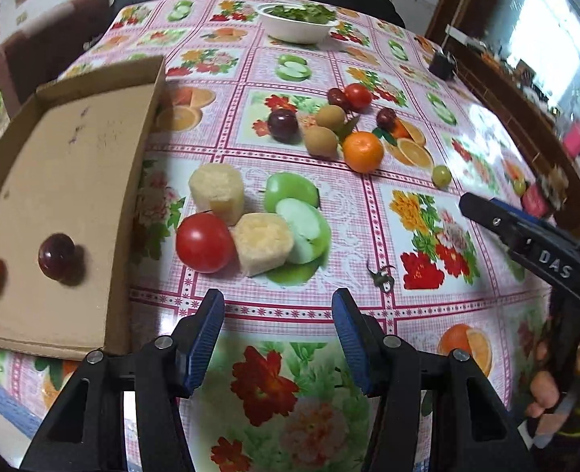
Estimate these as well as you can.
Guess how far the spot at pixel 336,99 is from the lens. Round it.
0.23 m
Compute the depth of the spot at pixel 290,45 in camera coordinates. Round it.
0.32 m
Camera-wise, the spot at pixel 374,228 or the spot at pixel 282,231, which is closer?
the spot at pixel 282,231
